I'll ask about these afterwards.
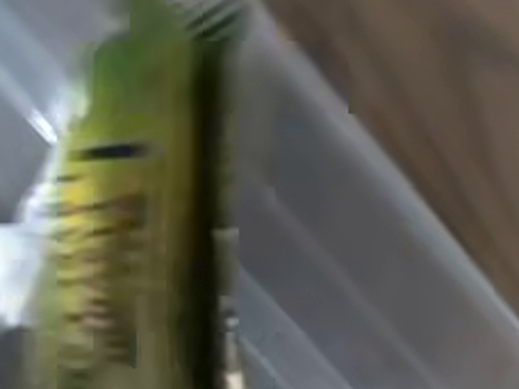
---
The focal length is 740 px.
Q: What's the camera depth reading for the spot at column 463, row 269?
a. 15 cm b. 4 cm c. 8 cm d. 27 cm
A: d
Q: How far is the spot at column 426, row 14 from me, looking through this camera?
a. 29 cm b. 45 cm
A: a
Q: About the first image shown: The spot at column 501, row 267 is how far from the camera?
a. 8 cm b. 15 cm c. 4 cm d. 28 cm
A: d
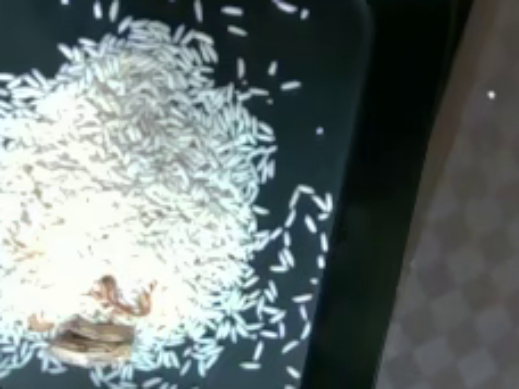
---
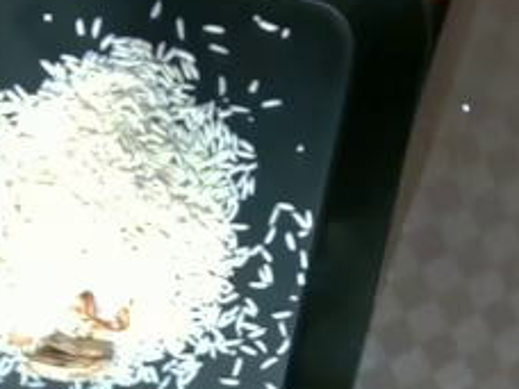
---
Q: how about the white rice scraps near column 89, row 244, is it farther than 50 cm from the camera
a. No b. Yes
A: a
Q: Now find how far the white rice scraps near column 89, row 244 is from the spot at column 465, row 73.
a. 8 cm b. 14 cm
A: b
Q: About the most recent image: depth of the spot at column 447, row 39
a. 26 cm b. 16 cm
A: a
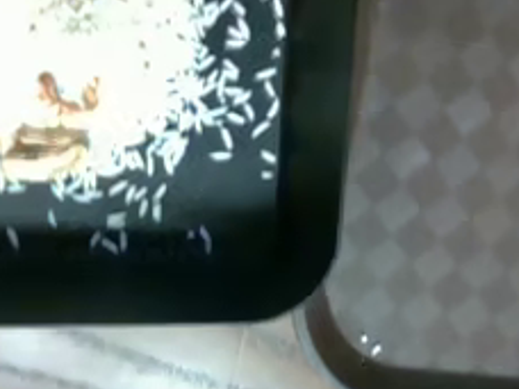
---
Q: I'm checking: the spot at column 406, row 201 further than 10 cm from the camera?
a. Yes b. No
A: a
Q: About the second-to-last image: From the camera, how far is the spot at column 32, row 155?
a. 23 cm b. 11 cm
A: a
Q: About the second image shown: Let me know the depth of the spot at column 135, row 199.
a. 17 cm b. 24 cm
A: b
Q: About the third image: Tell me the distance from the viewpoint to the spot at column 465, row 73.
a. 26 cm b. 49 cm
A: a
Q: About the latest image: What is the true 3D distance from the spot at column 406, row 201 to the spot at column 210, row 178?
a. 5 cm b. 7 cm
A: b
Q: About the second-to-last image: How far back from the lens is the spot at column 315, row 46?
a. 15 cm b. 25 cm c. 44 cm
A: b
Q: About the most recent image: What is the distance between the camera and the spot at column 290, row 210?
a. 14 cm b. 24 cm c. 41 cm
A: b
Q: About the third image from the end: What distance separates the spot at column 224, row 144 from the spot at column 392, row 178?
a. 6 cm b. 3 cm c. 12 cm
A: a
